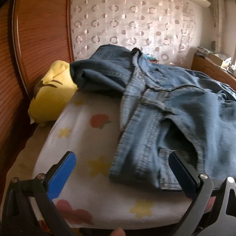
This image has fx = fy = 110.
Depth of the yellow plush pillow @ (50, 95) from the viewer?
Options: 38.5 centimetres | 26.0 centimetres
38.5 centimetres
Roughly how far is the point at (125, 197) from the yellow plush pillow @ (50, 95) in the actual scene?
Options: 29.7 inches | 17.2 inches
17.2 inches
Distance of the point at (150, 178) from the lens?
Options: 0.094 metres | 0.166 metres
0.094 metres
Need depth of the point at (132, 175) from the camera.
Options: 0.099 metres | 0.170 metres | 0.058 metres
0.099 metres
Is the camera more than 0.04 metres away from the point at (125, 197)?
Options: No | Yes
Yes
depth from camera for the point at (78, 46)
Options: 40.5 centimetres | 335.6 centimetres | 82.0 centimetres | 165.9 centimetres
165.9 centimetres
